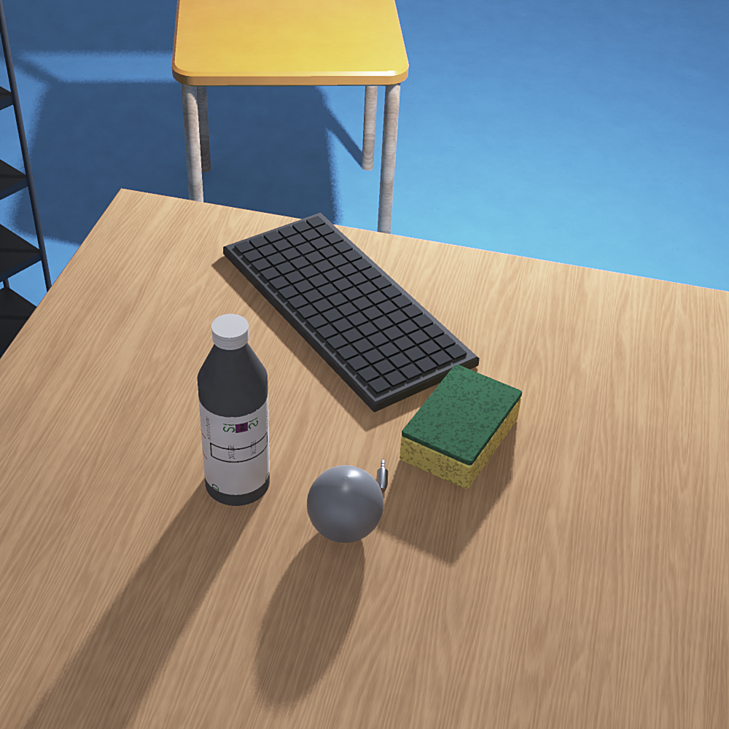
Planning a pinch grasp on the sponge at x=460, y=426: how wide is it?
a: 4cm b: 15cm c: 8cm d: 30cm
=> c
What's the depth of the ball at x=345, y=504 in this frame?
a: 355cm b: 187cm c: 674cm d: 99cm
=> d
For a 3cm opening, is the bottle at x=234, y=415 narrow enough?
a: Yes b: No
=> b
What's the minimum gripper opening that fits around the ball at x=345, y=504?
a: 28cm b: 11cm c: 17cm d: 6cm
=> d
